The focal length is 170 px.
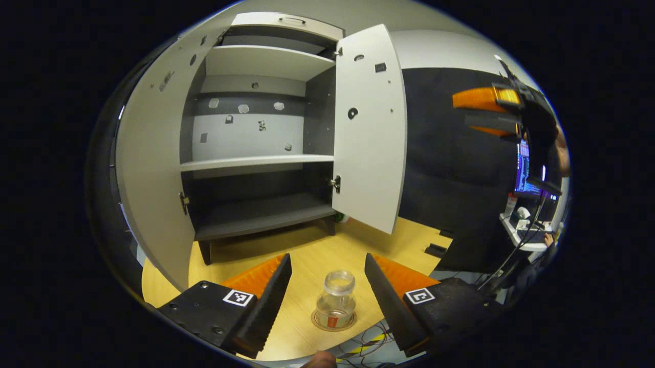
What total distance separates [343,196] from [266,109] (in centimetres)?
50.6

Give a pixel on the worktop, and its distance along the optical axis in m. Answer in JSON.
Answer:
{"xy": [307, 256], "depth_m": 0.459}

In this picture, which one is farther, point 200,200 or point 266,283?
point 200,200

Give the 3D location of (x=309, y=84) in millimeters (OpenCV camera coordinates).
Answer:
(-73, -542, 614)

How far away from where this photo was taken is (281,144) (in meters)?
0.67

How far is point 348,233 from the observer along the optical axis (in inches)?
23.66

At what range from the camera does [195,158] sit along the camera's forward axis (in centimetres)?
46.9

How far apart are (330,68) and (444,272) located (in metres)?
1.94

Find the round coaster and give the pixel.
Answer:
(315,321)

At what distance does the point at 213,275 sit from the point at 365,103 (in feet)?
2.20

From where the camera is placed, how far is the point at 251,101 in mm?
531

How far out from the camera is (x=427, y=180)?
98.5cm

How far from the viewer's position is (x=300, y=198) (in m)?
0.64

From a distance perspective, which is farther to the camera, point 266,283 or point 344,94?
point 344,94

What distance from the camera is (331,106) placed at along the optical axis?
19.87 inches

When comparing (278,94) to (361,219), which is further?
(278,94)

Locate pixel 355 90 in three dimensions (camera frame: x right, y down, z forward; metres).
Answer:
(0.086, -0.318, 0.390)

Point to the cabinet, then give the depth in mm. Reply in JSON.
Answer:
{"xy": [256, 163], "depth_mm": 371}

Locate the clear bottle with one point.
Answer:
(335, 299)

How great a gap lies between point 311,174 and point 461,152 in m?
1.28

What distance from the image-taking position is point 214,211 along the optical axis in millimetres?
460
